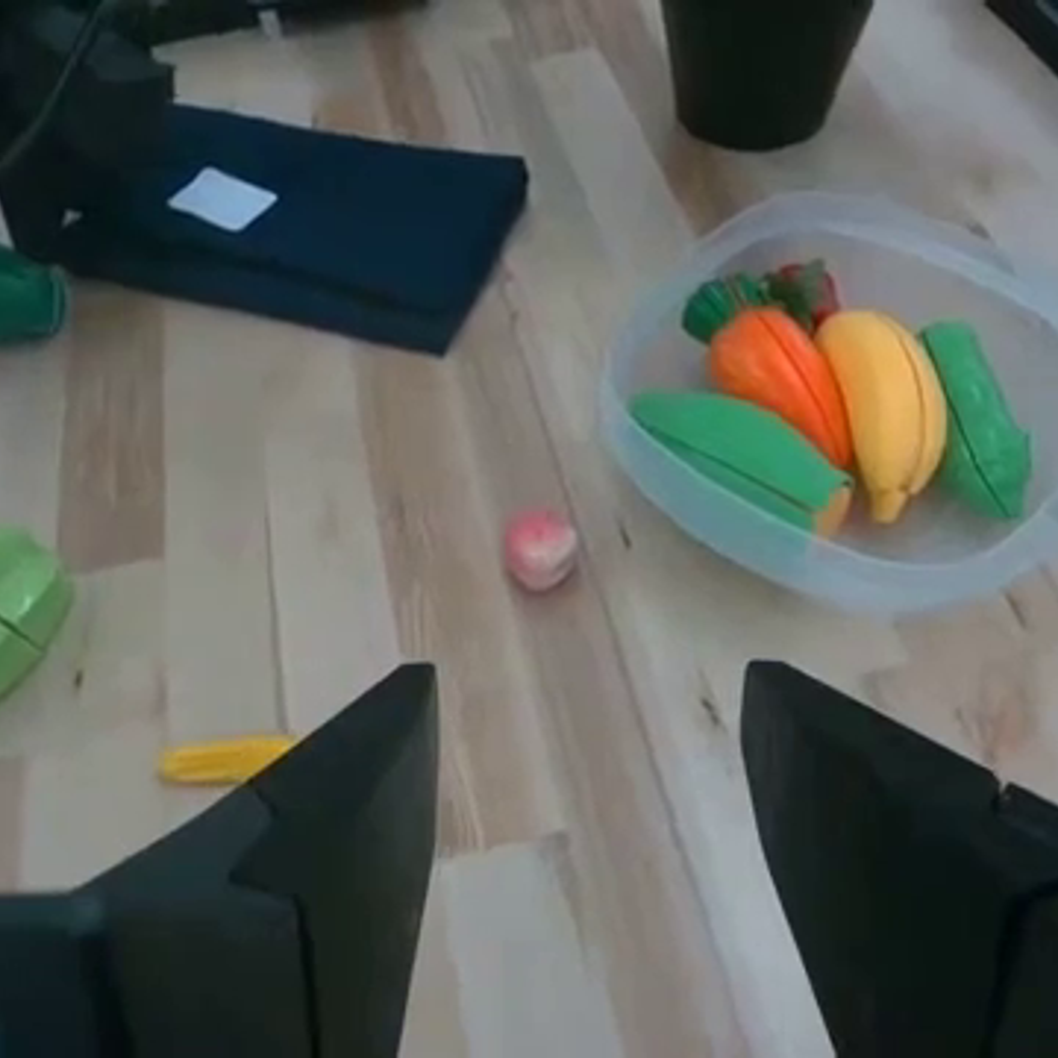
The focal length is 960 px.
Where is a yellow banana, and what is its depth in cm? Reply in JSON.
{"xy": [889, 398], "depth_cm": 34.8}
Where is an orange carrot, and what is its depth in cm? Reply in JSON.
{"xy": [780, 377], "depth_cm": 36.0}
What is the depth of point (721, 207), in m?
0.48
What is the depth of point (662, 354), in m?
0.38
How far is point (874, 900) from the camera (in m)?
0.08
